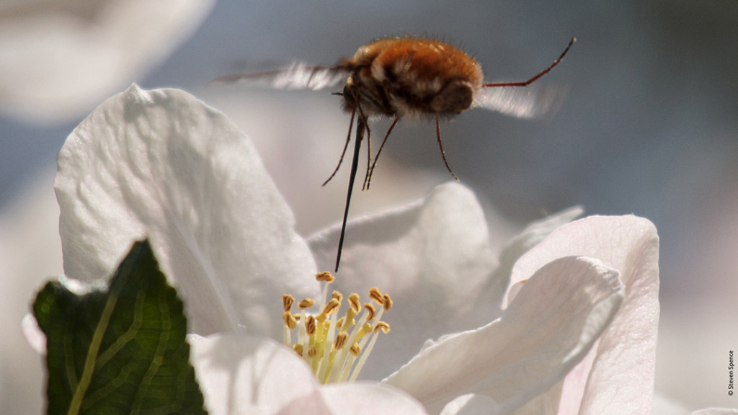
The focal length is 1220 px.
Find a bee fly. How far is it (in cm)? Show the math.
Location: (403, 93)
Endpoints: (214, 81), (562, 57)
Size in pixels = √((562 − 214)² + (81 − 57)²) = 349 px
Actual size ≈ 1.8 cm
Distance = focal length × actual size / size in pixels = 1220 × 1.8 / 349 = 6.3 cm
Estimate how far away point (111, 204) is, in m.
0.05
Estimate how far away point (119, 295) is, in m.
0.04
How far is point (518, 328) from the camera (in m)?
0.05
